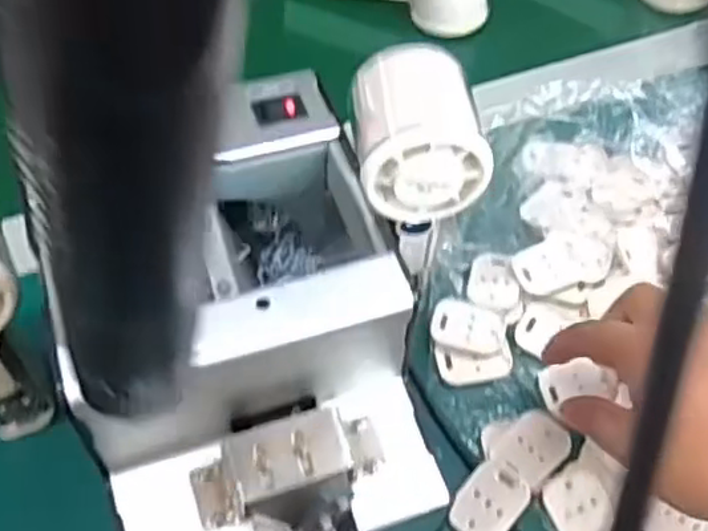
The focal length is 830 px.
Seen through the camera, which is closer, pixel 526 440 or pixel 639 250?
pixel 526 440

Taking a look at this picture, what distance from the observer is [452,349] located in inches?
17.63

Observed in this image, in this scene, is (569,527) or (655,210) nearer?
(569,527)

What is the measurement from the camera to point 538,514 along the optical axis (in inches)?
15.54

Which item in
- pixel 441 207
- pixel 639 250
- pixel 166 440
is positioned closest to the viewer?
pixel 166 440

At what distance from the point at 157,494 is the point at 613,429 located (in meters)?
0.20

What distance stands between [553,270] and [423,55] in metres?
0.15

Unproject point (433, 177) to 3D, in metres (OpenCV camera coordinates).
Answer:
(0.034, -0.038, 0.355)

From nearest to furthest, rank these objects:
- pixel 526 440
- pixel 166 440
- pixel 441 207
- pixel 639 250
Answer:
pixel 166 440, pixel 441 207, pixel 526 440, pixel 639 250

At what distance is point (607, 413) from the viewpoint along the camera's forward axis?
1.228 feet

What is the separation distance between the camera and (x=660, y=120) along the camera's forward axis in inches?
19.37

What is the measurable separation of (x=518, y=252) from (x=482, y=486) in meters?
0.14

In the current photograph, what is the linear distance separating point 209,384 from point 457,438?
0.15 meters

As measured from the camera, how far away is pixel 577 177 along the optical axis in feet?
1.67

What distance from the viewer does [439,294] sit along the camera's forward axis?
46.4 cm

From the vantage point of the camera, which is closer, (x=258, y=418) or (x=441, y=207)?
(x=258, y=418)

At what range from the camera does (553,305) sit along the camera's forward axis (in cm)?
46.2

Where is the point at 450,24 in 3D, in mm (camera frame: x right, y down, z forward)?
(70, -172, 594)

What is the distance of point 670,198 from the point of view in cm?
49.7

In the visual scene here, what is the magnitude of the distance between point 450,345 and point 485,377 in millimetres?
25

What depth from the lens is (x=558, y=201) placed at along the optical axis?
0.49 metres

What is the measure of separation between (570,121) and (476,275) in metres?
0.11

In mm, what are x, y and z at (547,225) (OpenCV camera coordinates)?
(114, -24, 482)
